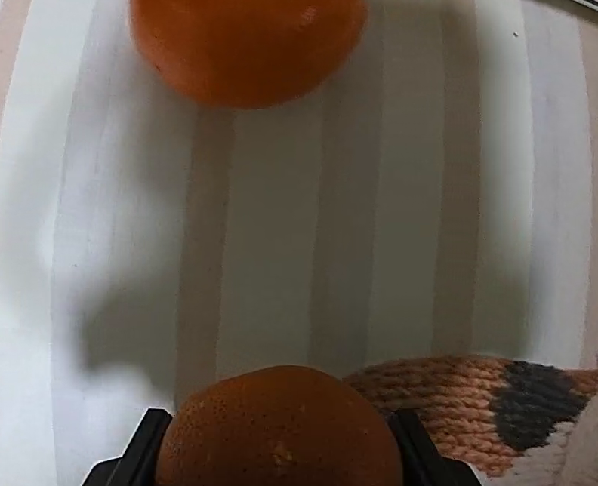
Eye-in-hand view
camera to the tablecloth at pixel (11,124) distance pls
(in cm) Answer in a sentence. The camera is 13.5 centimetres from the tablecloth at pixel (11,124).
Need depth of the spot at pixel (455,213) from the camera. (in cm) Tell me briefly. Maybe 14.5 centimetres.
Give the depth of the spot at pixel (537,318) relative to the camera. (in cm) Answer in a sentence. Its depth is about 14.6 centimetres.
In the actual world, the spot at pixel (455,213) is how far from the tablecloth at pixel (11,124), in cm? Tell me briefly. Straight line: 15.3 centimetres.
